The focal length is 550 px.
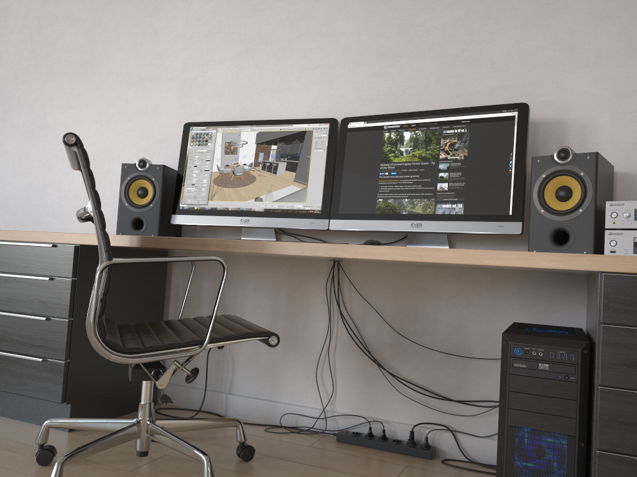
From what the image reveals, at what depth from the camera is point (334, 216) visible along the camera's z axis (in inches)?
85.0

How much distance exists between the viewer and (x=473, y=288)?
206 centimetres

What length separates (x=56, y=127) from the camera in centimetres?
299

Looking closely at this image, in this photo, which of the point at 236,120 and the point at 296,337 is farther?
the point at 236,120

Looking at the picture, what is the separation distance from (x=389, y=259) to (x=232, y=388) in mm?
1197

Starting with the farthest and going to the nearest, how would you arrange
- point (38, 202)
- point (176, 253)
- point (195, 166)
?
point (38, 202) → point (176, 253) → point (195, 166)

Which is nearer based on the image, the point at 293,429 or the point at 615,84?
the point at 615,84

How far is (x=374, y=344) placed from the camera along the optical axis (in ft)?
7.21

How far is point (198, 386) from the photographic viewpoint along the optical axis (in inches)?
98.8

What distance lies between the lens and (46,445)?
69.2 inches

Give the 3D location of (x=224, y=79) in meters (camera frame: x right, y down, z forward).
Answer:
(-0.44, -0.74, 2.58)

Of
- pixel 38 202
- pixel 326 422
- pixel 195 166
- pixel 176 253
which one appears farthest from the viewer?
pixel 38 202

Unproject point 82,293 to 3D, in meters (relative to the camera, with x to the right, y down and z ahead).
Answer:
(-0.90, 0.21, 2.11)

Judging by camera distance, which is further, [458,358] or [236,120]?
[236,120]

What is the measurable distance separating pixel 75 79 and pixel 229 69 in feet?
3.19

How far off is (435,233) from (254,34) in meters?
1.25

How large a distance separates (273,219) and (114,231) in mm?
1001

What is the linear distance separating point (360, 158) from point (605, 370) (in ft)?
3.79

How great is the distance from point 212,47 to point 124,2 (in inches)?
25.3

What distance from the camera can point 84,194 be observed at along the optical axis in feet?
9.42

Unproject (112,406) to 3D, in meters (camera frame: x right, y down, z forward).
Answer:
(-0.85, 0.69, 2.27)

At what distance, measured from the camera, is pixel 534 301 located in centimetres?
198

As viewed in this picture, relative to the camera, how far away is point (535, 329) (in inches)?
67.3
